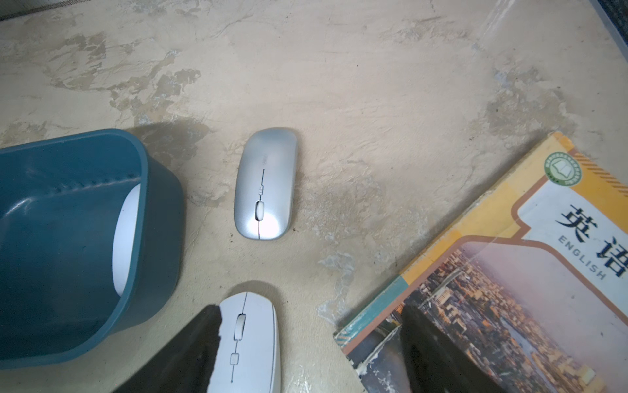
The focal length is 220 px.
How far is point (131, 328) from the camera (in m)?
0.21
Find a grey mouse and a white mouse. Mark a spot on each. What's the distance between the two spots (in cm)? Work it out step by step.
Grey mouse: pixel (265, 183), depth ~ 20.8 cm
White mouse: pixel (247, 367), depth ~ 16.2 cm
Difference in the image plane ~ 12.8 cm
Depth difference = 20.8 - 16.2 = 4.6 cm
Straight-line distance = sqrt(difference in the image plane**2 + depth difference**2) = sqrt(12.8**2 + 4.6**2) = 13.6 cm
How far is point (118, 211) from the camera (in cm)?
24.1
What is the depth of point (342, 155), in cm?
23.3
